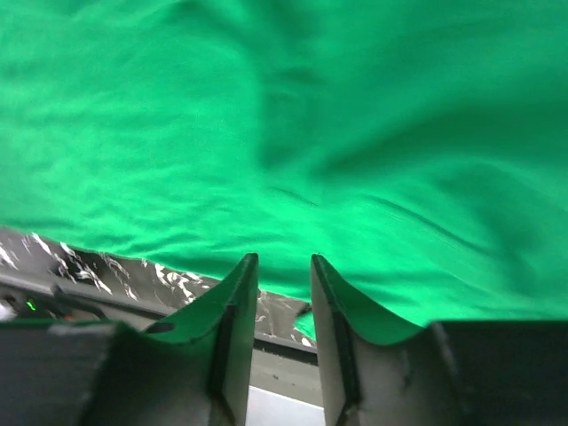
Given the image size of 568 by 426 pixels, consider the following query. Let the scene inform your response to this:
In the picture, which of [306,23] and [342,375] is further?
[306,23]

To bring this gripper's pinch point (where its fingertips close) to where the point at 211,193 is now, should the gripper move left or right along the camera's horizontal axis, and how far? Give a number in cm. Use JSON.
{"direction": "left", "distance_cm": 4.5}

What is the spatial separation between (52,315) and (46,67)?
39.5 centimetres

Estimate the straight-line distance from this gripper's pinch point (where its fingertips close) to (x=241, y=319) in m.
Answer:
0.056

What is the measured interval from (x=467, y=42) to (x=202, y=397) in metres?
0.129

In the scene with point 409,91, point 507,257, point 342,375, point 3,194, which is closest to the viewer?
point 342,375

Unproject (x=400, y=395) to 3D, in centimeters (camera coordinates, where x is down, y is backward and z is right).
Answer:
(2.3, -4.4, 1.5)

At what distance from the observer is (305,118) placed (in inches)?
6.19

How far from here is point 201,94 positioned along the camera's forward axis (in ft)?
0.538

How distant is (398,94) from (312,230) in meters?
0.096

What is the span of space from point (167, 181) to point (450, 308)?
196mm

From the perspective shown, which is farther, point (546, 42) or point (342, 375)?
point (546, 42)

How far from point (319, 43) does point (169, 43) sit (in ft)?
0.223

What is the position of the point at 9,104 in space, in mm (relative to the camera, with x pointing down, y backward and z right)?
(-68, -209, -169)

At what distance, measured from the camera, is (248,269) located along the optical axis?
124mm

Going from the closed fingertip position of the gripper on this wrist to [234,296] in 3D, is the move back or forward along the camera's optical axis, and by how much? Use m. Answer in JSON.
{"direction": "back", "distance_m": 0.052}

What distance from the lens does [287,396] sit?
0.440 meters

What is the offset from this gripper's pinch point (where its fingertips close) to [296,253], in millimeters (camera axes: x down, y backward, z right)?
(5, -80, 8)

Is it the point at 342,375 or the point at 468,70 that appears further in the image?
the point at 468,70

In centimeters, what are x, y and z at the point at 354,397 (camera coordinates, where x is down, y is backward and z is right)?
(3.2, -6.1, 1.2)

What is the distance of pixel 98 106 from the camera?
0.188m

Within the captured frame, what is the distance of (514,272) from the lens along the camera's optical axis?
0.185 m

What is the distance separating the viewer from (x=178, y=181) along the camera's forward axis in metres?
0.213

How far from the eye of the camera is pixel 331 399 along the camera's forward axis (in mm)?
87

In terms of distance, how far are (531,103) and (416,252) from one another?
0.096 metres

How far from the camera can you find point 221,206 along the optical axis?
0.715ft

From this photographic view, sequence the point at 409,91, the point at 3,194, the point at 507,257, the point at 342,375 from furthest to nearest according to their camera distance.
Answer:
1. the point at 3,194
2. the point at 507,257
3. the point at 409,91
4. the point at 342,375
